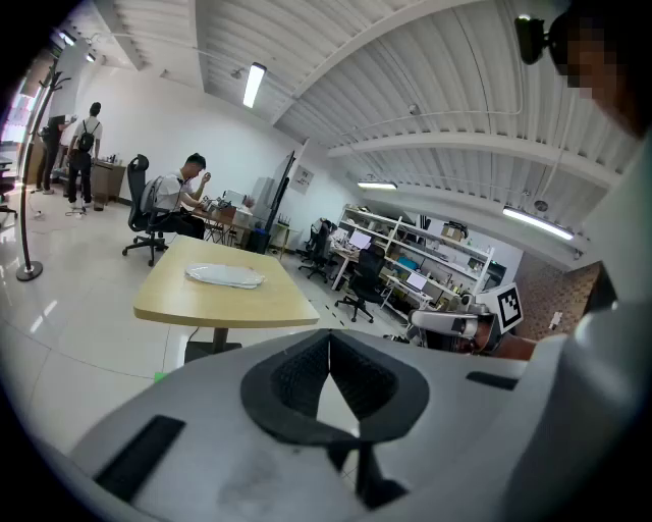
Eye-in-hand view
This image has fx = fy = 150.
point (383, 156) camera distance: 2.809 meters
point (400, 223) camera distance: 3.231 meters
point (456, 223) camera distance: 2.445 meters
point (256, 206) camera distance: 2.750 meters
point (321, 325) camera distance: 1.773 meters
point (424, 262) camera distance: 4.103 meters
